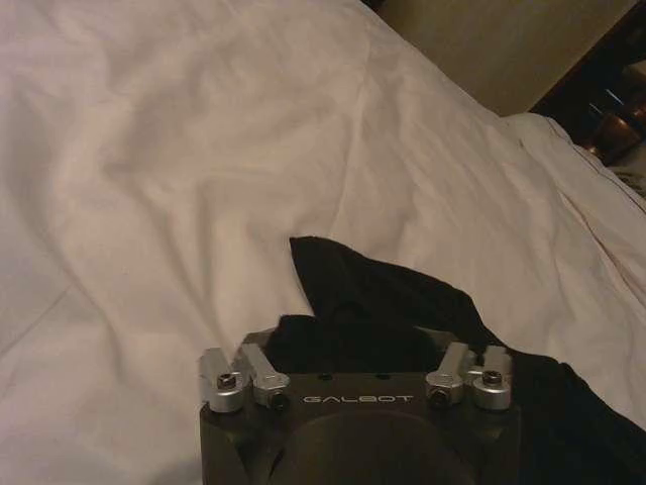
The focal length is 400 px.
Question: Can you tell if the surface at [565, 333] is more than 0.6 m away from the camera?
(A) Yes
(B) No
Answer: (B) No

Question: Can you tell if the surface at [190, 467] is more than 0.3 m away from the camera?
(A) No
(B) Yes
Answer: (A) No

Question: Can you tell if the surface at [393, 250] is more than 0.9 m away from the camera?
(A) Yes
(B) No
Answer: (B) No

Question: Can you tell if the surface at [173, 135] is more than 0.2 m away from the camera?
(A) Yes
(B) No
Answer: (A) Yes

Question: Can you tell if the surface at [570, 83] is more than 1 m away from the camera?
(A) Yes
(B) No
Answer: (A) Yes

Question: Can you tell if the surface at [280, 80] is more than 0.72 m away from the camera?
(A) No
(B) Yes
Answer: (A) No

